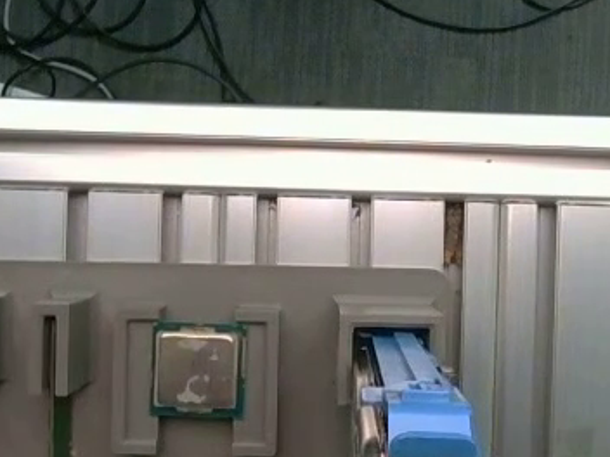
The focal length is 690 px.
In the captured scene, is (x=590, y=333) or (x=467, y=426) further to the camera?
(x=590, y=333)

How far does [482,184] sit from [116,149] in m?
0.155

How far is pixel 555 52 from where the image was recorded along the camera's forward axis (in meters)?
1.101

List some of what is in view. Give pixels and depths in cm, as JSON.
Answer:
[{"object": "disk", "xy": [420, 449], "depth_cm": 12.8}, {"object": "processor chip", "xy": [198, 371], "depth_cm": 27.2}, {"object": "grey parts fixture", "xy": [293, 289], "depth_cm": 28.3}]

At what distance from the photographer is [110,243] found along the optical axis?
29.3 cm

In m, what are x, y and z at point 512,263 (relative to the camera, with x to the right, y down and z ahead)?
(0.088, 0.015, 0.285)

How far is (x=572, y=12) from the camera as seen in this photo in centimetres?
109.9

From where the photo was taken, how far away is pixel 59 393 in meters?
0.263

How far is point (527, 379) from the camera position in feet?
0.936

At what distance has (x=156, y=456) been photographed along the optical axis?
0.284m

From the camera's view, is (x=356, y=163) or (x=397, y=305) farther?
(x=356, y=163)

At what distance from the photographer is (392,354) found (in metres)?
0.206

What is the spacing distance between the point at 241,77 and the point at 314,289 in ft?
2.918

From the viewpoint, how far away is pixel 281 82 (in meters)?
1.120

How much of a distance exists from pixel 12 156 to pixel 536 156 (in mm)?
222

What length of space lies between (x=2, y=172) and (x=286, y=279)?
12.8 cm

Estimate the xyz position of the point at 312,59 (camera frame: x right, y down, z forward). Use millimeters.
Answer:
(14, -274, 1117)

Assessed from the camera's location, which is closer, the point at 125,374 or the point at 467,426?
the point at 467,426
